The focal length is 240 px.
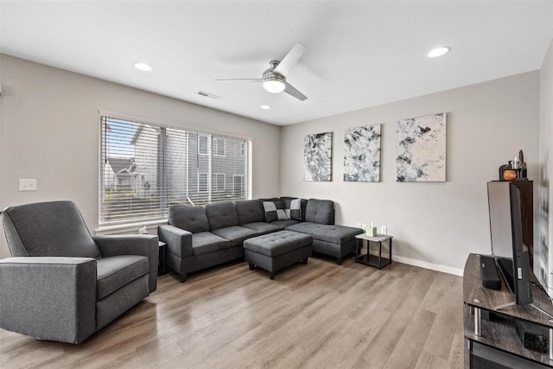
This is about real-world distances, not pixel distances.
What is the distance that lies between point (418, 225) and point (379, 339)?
2.10 metres

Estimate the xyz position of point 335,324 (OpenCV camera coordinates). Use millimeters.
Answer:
(513, 1214, 2059)

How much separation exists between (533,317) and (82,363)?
8.93 feet

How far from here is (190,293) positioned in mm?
2609

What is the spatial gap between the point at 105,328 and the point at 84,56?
2.56 m

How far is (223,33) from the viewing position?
77.6 inches

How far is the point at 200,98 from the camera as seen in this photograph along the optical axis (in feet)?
11.9

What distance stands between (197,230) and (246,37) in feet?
8.65

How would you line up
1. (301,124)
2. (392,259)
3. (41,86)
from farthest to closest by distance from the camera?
(301,124) > (392,259) > (41,86)

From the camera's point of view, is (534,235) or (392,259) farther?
(392,259)

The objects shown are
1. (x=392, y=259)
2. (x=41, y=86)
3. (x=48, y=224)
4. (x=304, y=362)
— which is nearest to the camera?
(x=304, y=362)

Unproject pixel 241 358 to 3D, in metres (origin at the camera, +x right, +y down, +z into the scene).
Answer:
(-0.25, 1.22, 1.67)

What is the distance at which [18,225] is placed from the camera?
1.97 m

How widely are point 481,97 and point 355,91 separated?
1.51 m

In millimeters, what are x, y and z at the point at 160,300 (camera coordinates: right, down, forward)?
(-1198, 1194, 2447)

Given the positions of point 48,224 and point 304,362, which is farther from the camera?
point 48,224

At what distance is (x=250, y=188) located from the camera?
4.84 metres

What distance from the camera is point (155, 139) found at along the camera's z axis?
3496 mm

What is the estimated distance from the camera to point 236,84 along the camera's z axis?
9.94 ft

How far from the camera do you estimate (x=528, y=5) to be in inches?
64.2

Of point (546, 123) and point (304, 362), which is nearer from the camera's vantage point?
point (304, 362)

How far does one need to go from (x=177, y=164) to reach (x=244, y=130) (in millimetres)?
1523

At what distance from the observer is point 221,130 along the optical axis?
4.29 metres
